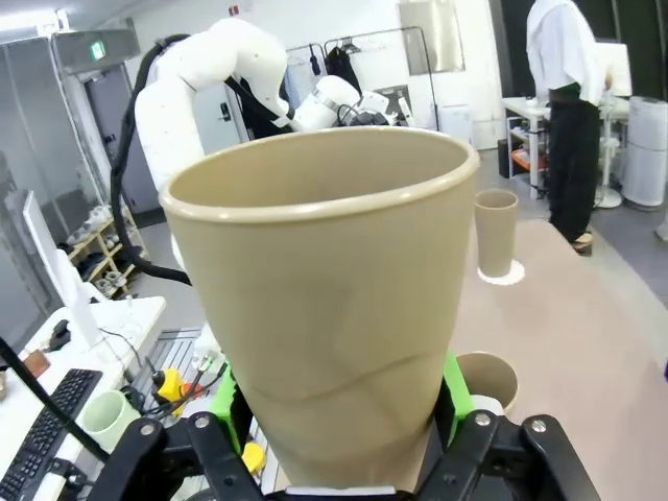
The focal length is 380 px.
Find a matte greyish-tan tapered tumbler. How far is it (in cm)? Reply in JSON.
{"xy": [324, 239], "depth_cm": 6.3}
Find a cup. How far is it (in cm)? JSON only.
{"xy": [499, 261], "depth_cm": 69.0}
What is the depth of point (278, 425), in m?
0.101
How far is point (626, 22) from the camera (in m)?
2.752
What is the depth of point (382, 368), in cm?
8.4
